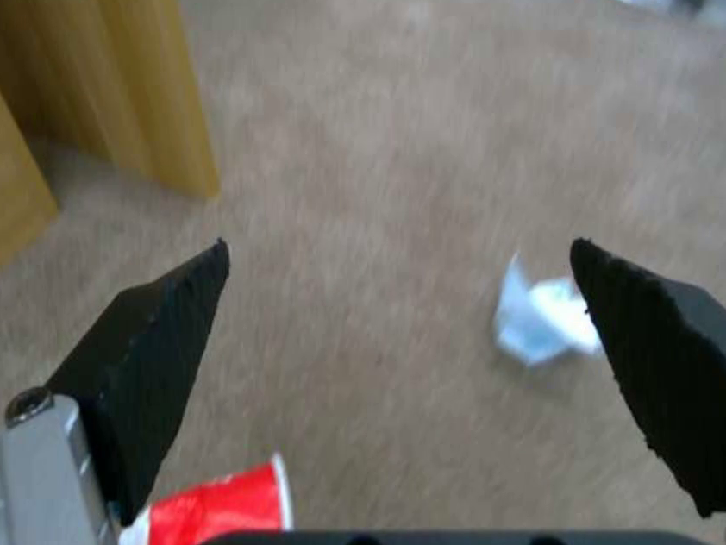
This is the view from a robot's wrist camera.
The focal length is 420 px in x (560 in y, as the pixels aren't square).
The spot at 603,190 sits 48 cm from the camera.
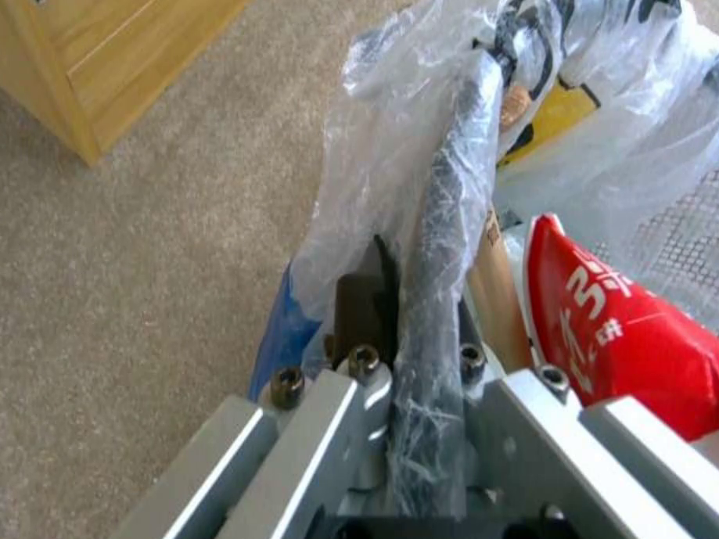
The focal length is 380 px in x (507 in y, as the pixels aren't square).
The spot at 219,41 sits 48 cm from the camera.
